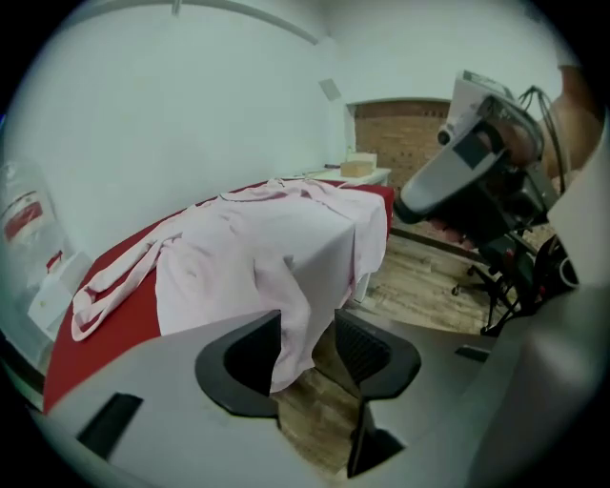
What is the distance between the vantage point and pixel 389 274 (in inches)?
43.64

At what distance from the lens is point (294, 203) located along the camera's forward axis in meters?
0.415

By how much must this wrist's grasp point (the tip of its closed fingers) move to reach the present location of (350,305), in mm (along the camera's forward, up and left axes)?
(809, -386, -275)

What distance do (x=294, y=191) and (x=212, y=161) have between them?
1.886 feet

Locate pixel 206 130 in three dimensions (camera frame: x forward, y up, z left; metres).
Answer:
(0.559, 0.597, 0.548)

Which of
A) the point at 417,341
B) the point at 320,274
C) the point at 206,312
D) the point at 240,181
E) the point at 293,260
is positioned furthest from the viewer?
the point at 240,181

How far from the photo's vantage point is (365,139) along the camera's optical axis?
1278 millimetres

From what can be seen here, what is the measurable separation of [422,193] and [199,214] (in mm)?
562

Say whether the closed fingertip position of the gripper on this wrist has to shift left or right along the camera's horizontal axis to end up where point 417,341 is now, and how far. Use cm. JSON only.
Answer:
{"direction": "right", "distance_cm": 4.6}

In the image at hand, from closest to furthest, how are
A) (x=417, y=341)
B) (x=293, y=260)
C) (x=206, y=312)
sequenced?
1. (x=417, y=341)
2. (x=206, y=312)
3. (x=293, y=260)

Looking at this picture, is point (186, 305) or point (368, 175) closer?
point (186, 305)

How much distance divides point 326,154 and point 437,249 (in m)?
1.560

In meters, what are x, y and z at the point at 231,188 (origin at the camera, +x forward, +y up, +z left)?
(0.781, 0.322, 0.469)

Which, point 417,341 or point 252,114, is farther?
point 252,114

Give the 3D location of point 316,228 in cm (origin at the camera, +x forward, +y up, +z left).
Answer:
(28.0, 2.6, -1.6)

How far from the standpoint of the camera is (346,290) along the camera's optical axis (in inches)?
14.21

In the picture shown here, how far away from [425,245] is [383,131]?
1.287 metres

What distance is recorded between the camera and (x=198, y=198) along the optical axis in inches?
25.94

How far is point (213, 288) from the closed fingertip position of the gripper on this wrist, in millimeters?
133

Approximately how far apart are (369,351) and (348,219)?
267 mm

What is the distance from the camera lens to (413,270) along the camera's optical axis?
43.22 inches

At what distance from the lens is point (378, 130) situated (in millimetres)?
1144

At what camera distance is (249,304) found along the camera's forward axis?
5.51 inches

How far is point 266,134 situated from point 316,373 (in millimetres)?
1447

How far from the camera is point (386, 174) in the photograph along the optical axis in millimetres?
1020

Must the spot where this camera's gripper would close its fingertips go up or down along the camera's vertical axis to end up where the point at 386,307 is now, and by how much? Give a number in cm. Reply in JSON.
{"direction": "down", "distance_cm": 39.6}

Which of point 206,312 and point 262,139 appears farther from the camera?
point 262,139
